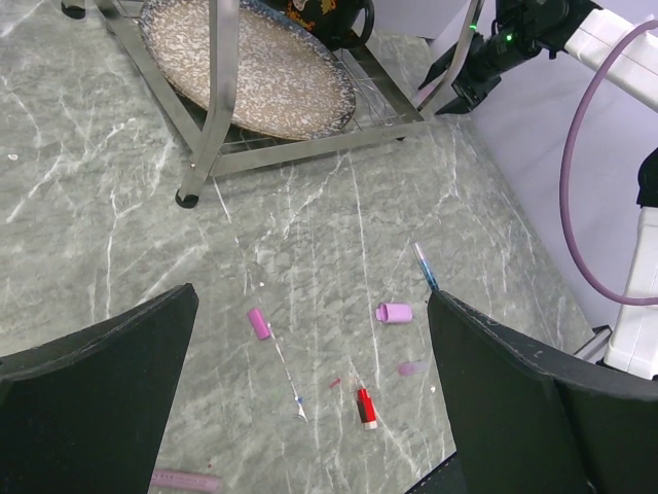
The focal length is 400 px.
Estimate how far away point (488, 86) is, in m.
0.679
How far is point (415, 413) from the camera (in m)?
0.461
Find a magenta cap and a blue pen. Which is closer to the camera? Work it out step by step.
Magenta cap: pixel (389, 313), depth ≈ 48.2 cm
Blue pen: pixel (422, 257), depth ≈ 57.5 cm
Compare the depths: 48.2 < 57.5
Answer: magenta cap
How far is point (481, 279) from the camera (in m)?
0.625
